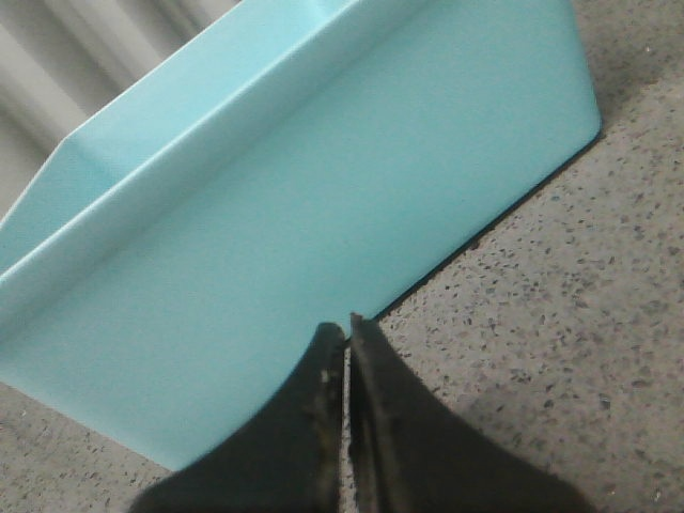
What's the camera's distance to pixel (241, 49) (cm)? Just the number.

42.7

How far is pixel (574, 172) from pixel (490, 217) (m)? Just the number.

0.038

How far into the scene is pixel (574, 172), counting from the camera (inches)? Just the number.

8.3

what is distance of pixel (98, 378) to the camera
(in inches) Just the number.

6.7

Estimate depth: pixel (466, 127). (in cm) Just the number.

18.6

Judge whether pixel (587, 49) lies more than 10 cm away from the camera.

yep

